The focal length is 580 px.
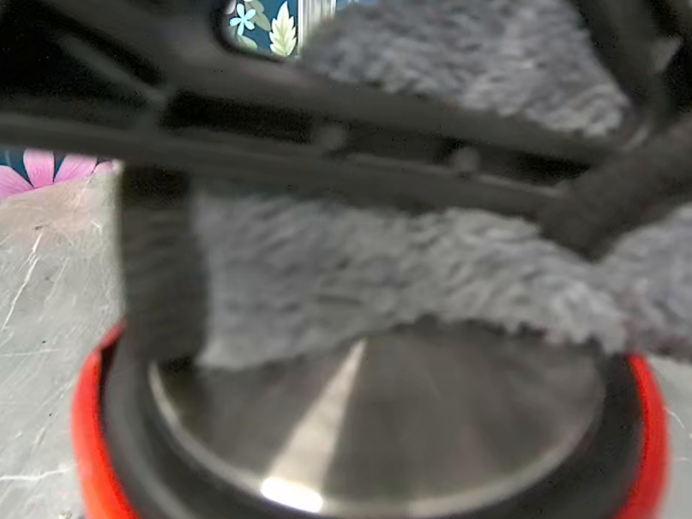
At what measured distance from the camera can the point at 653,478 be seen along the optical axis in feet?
0.223

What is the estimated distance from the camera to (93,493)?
6.5 centimetres

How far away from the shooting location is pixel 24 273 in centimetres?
46.4

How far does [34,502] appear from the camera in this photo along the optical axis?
0.308 meters

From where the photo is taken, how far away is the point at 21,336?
0.404 meters
